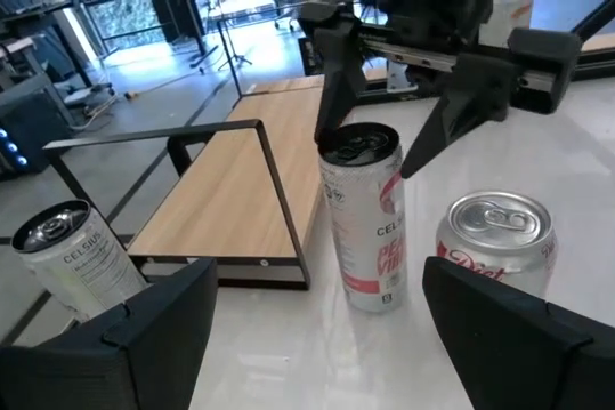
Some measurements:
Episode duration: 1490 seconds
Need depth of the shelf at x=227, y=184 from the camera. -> 18.5 in.
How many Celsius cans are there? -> Two cans
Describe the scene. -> Drink cans stand on and around a glossy white table, next to a wooden board with a black metal frame. A second black robot gripper reaches in from the top, by one of the tall cans. Behind the table is a room with a grey floor, cables and equipment.
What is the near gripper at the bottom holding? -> The near gripper's jaws are open and not holding anything.
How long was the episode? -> The episode lasted 1490 seconds.
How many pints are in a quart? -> Two pints
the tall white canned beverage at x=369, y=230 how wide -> 2.1 in.
